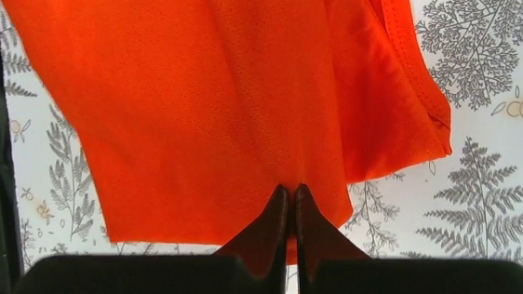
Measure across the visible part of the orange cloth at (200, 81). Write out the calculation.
Actual span ≈ 20.3 cm
Edges: (43, 81), (432, 81)
Span in pixels = 432 - 43 = 389 px
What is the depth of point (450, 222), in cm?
22.2
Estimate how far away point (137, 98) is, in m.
0.176
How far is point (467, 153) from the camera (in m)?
0.209
